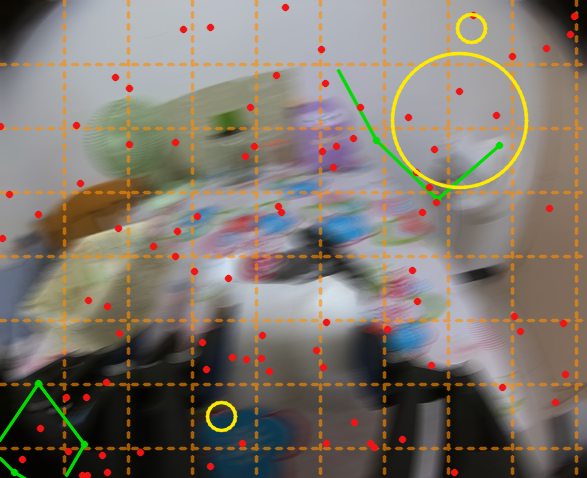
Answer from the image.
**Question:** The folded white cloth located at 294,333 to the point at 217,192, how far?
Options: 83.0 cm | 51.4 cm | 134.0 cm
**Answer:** 51.4 cm

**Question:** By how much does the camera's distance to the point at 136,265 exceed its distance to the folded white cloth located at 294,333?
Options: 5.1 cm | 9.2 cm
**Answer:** 9.2 cm

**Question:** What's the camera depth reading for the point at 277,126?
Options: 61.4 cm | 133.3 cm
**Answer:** 61.4 cm

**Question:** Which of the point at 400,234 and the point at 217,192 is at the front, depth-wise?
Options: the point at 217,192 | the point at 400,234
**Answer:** the point at 400,234

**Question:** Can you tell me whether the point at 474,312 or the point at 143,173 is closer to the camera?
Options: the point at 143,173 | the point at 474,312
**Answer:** the point at 474,312

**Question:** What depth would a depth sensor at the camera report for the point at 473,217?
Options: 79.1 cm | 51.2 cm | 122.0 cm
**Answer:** 51.2 cm

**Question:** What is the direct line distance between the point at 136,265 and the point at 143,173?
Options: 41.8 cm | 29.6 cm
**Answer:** 41.8 cm

